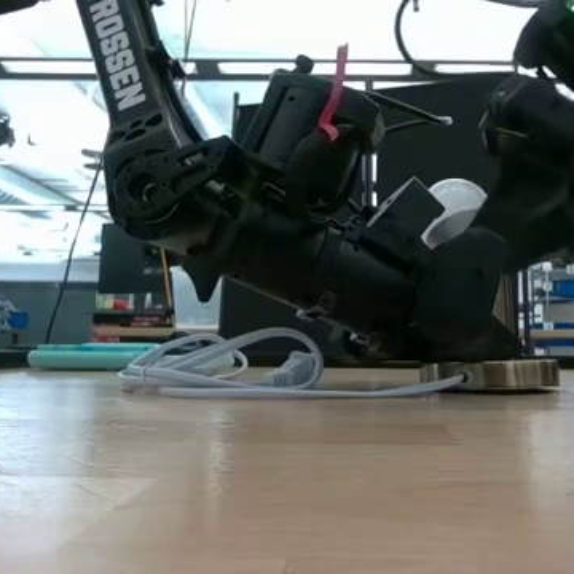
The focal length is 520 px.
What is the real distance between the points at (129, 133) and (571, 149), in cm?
26.8
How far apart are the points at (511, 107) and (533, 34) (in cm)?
11.5
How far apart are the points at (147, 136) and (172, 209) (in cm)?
4.8
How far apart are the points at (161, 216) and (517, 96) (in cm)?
23.0
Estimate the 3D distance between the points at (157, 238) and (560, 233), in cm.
34.3
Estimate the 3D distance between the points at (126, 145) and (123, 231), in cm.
5.2
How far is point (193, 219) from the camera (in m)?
0.309
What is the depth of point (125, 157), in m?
0.309
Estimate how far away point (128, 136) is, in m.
0.316
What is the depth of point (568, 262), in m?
0.459
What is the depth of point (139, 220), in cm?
30.1
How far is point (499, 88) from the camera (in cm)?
39.8
